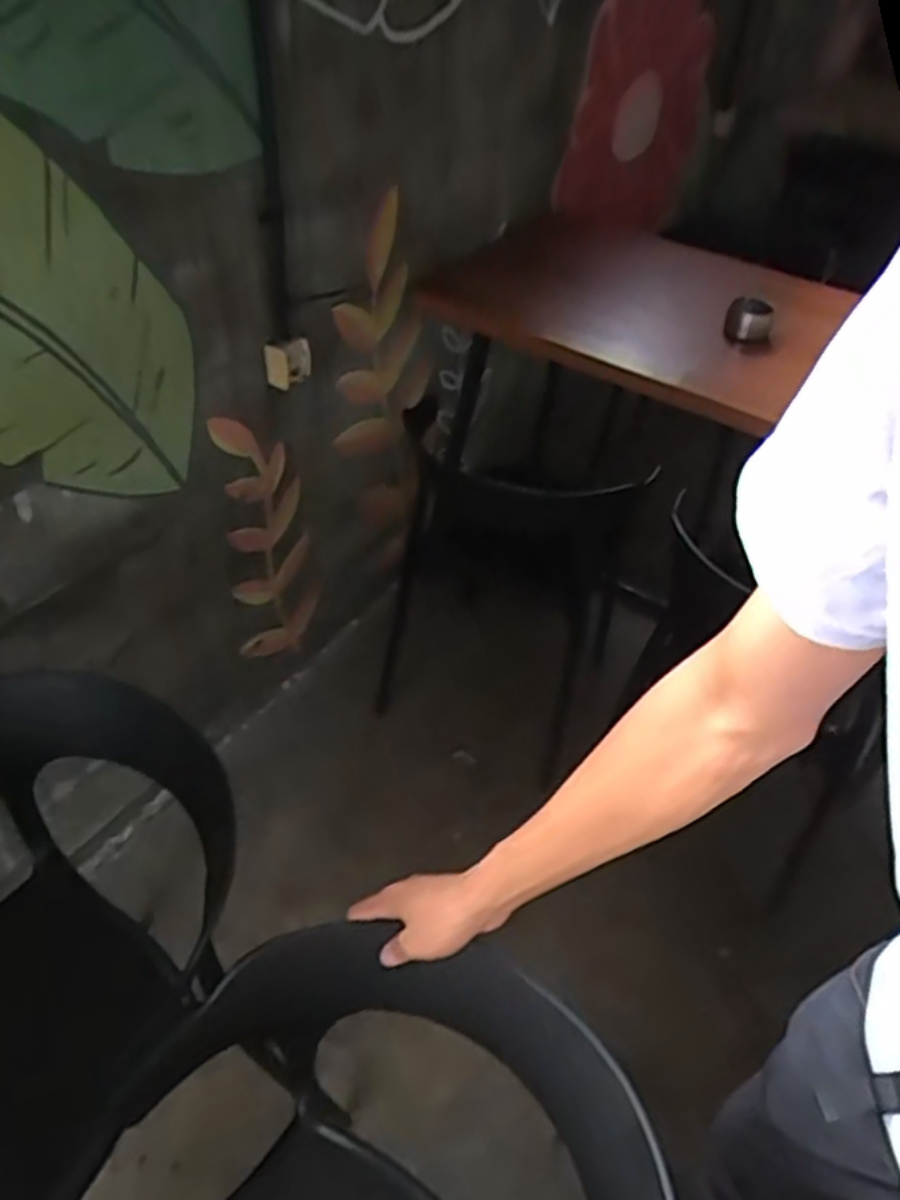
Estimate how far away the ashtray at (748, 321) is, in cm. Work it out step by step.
Opposite edges: (724, 321), (774, 321)
Physical size ≈ 9.4 cm
Size in pixels = 774 - 724 = 50 px
Focal length ≈ 830 px
Distance from the camera = focal length * physical size / size in pixels = 830 * 9.4 / 50 = 156.0 cm
